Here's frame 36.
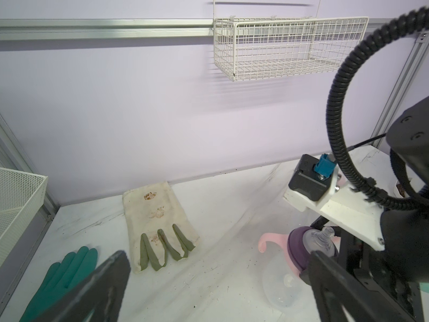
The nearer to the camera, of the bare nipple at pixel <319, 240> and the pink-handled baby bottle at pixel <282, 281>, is the bare nipple.
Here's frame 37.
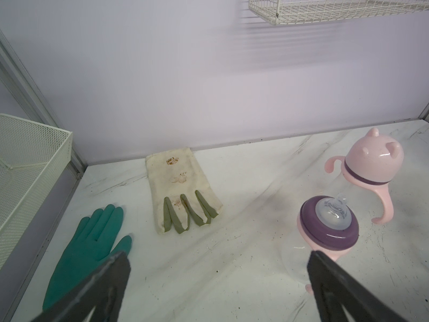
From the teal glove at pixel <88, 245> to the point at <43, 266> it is 90 mm.
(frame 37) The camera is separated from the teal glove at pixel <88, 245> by 348 mm.
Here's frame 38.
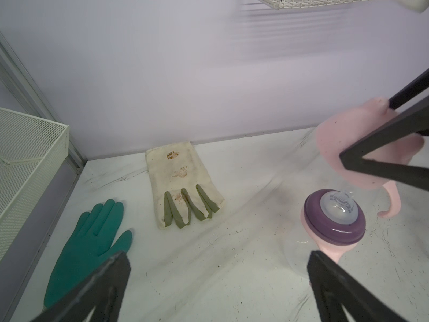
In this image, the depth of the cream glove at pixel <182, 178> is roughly 445 mm.
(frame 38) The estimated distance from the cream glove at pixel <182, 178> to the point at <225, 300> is 248 mm.
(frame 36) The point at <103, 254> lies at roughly 410 mm from the camera.
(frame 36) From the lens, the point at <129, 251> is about 412 mm away.
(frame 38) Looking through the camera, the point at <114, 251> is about 332 mm away.
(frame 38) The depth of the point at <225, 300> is 283 mm.
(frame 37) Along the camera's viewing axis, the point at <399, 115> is 627 mm out.
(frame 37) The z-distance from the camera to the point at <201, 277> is 317 mm.
